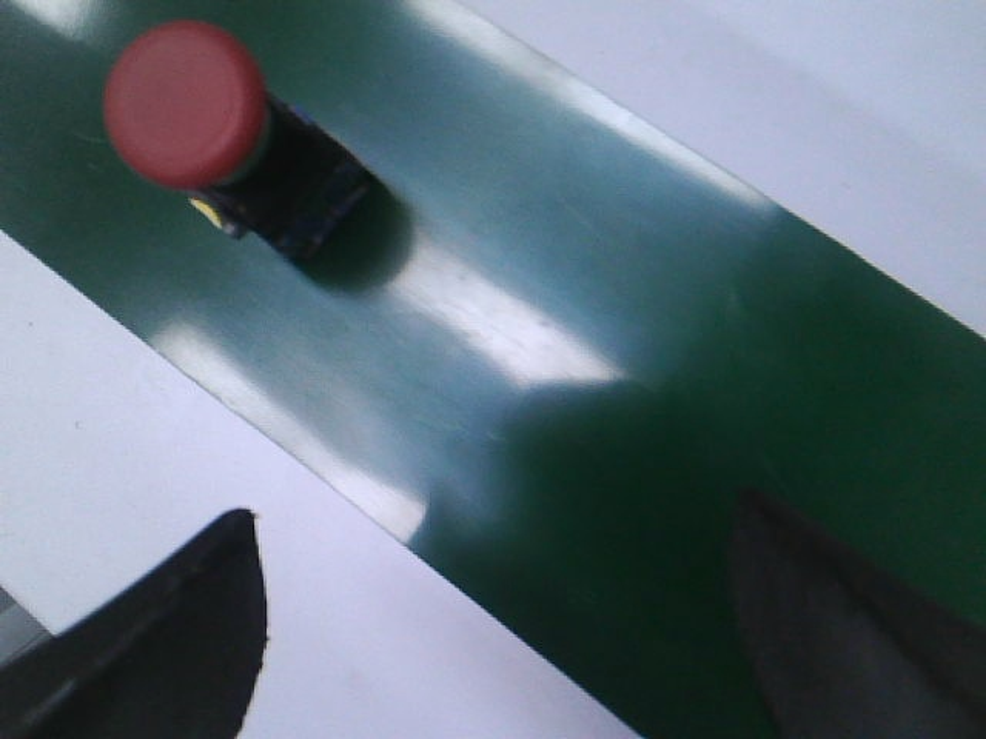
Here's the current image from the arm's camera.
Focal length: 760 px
Give the lateral move that would center the gripper on the red button.
Answer: left by 5.8 cm
gripper cam: up or down to line up with the red button?
Answer: up
Determine the axial distance between the fingertips and the red button.
Answer: 4.5 cm
